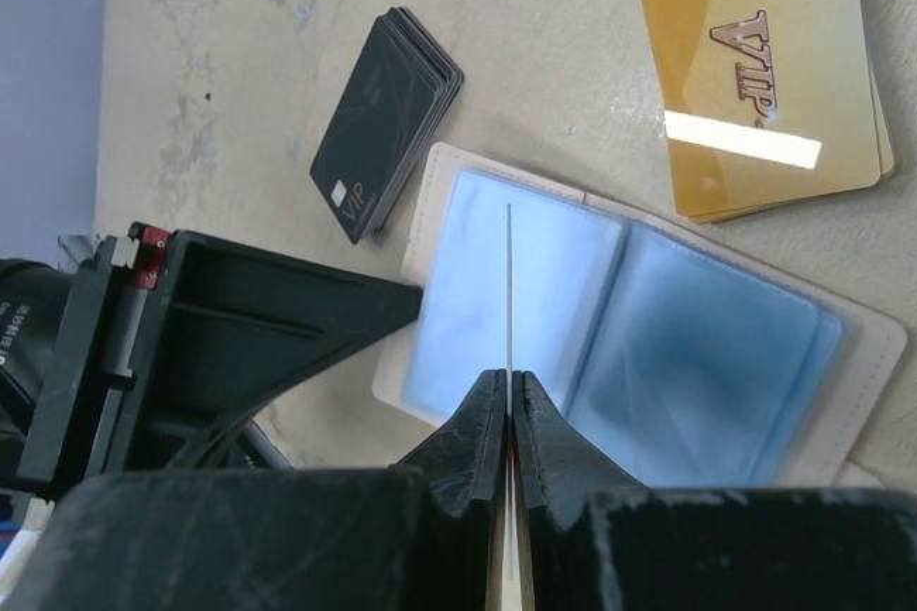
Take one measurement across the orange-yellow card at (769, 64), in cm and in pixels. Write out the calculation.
Actual size: about 5.3 cm
Edge pixels: (661, 79), (865, 51)
Apparent size = sqrt((865 - 661)^2 + (79 - 51)^2) = 206 px
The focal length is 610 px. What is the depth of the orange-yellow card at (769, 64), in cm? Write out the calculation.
Depth = focal length * actual size / apparent size = 610 * 5.3 / 206 = 15.7 cm
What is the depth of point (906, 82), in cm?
15.0
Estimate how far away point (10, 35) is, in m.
0.541
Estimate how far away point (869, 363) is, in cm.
15.9
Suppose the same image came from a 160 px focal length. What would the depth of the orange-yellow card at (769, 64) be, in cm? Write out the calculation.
Depth = focal length * actual size / apparent size = 160 * 5.3 / 206 = 4.1 cm
